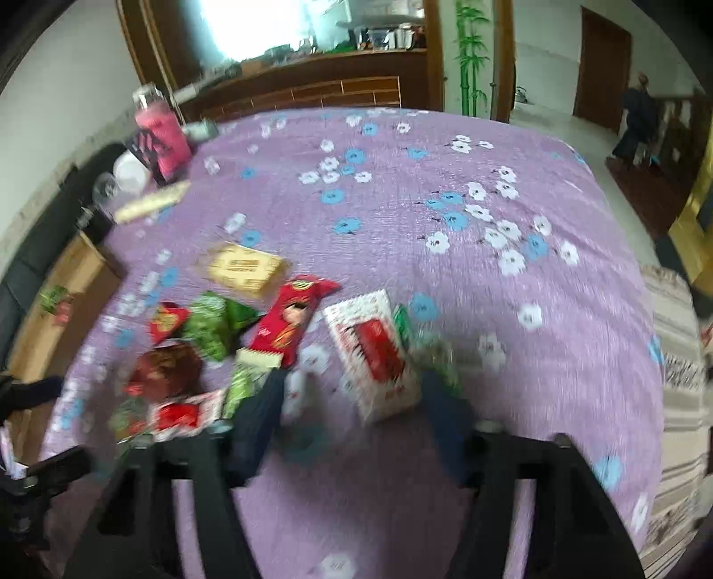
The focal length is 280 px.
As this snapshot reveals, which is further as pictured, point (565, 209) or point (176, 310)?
point (565, 209)

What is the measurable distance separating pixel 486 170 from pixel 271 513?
1.042ft

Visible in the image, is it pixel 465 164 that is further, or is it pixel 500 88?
pixel 500 88

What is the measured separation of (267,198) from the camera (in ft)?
0.848

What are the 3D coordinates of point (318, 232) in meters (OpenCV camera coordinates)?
(-0.028, -0.056, 0.217)

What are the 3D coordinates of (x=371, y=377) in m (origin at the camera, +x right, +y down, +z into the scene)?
(0.009, 0.038, 0.133)

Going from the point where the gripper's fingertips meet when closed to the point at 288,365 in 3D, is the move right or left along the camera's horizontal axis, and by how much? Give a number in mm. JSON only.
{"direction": "left", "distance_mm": 37}

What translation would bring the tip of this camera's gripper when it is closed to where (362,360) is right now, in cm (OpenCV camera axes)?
(0.3, -0.5, 1.0)

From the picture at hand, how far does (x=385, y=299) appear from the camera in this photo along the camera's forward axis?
0.537 feet

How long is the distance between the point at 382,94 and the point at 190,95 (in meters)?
0.868

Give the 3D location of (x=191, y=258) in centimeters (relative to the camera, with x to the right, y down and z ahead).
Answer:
(-15.4, -4.1, 22.6)

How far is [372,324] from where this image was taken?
0.151 m

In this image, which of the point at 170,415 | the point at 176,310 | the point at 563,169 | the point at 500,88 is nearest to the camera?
the point at 170,415

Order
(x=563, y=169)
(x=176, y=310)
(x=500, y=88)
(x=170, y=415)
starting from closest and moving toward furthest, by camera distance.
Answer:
1. (x=170, y=415)
2. (x=176, y=310)
3. (x=563, y=169)
4. (x=500, y=88)

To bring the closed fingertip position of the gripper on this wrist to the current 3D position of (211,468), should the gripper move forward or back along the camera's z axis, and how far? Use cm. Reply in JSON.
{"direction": "back", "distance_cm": 7.3}

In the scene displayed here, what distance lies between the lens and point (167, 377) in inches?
4.92

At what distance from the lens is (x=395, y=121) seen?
12.41 inches

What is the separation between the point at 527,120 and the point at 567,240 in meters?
3.234

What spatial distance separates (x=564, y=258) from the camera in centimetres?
16.1

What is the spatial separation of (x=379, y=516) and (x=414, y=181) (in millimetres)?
257

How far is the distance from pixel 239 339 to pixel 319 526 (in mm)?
124

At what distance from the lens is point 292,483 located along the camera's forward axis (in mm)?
115

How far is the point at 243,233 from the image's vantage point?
0.233 metres

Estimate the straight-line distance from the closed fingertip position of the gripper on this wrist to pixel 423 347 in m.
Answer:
0.039

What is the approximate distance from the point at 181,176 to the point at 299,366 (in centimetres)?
40.8

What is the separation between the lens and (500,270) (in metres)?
0.167

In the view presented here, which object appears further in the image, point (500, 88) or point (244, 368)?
point (500, 88)
